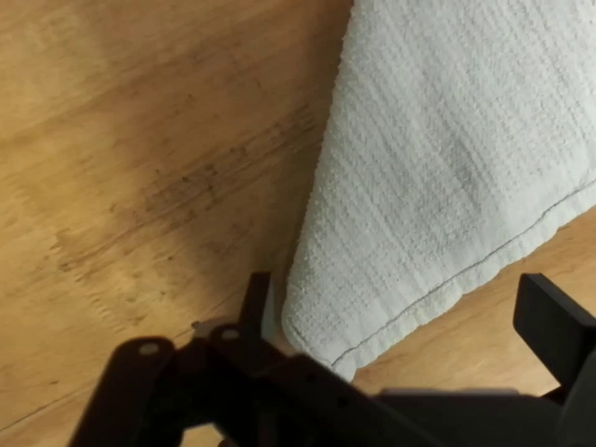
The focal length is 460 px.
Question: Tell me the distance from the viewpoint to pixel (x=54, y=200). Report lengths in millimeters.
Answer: Its depth is about 203mm.

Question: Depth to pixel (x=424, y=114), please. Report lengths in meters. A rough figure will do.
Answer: Depth: 0.20m.

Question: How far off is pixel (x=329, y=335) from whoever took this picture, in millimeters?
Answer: About 230mm from the camera.

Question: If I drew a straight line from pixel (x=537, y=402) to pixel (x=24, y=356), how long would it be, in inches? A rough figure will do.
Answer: Best guess: 9in.

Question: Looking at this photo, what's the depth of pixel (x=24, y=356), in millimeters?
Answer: Looks like 224mm.

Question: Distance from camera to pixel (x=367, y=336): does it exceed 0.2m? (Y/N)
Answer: Y

